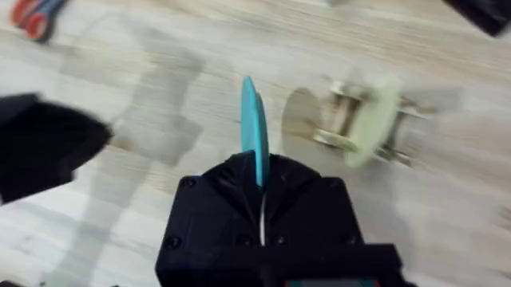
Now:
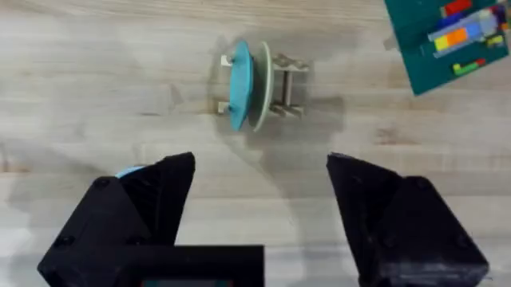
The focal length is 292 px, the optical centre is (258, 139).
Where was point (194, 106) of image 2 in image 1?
[292, 126]
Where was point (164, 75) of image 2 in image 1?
[271, 89]
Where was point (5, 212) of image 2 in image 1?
[98, 180]
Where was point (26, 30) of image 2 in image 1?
[167, 26]
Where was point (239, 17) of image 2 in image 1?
[363, 47]
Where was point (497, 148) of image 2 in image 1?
out of view
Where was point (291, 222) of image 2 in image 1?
hidden
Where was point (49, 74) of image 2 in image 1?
[171, 67]
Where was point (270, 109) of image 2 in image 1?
[375, 151]
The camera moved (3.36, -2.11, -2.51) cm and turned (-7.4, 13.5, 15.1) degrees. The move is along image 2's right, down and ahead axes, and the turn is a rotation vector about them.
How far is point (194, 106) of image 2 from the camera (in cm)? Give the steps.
Match in image 1: (292, 126)
Lens distortion: small
Without the rotation = (292, 126) rotated by (7.4, -13.5, -15.1) degrees = (214, 89)
Shift in x = 214 - 194 = 20 px
Pixels from centre = 214 - 258 = -44 px
Depth = (focal length * move right - pixels from centre * move ahead) / shift = (292 * 3.36 - (-44) * (-2.51)) / 20 = (981.12 - 110.44) / 20 = 870.68 / 20 = 43.5 cm
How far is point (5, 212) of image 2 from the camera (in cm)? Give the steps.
Match in image 1: (98, 180)
Lens distortion: small
Without the rotation = (98, 180) rotated by (7.4, -13.5, -15.1) degrees = (14, 202)
Shift in y = 202 - 212 = -10 px
Pixels from centre = 202 - 139 = 63 px
Depth = (focal length * move down - pixels from centre * move ahead) / shift = (292 * (-2.11) - 63 * (-2.51)) / (-10) = (-616.12 - (-158.13)) / (-10) = -457.99 / (-10) = 45.8 cm
